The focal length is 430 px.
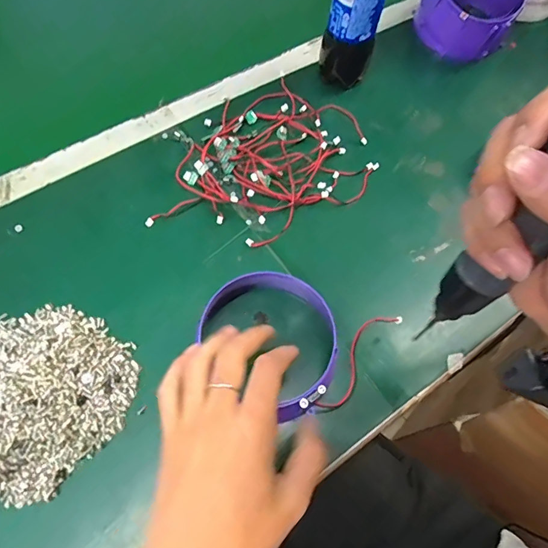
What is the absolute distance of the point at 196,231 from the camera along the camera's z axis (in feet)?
1.475

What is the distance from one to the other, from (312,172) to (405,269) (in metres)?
0.147

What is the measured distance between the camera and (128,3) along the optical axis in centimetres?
86.1

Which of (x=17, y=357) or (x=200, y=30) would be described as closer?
(x=17, y=357)

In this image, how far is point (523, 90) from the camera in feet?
1.929

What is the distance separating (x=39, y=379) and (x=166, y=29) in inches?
31.37

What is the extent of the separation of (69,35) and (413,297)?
92.6 centimetres

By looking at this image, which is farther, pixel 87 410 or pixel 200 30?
pixel 200 30

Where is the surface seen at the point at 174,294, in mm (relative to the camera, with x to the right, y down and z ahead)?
(-100, 21, 435)

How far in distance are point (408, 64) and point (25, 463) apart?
64.1cm

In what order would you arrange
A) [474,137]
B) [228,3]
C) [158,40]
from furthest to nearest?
[158,40] > [228,3] > [474,137]

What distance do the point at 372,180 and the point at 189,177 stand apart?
0.203 metres

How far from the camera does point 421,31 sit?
0.593 m

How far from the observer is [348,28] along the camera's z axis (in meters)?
0.468

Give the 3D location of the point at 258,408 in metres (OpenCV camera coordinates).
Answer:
(-0.010, 0.081, 0.264)

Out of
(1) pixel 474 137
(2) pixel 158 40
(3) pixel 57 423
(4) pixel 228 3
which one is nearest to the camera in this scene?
(3) pixel 57 423

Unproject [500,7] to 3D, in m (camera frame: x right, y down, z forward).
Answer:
(0.311, -0.367, 0.590)

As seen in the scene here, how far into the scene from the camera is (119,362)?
38.3cm

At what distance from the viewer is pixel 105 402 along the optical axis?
36.7 cm

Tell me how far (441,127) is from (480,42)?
0.504 feet

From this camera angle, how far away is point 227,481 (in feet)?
0.816

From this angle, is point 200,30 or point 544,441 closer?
point 544,441

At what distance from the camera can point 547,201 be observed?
17.1 cm
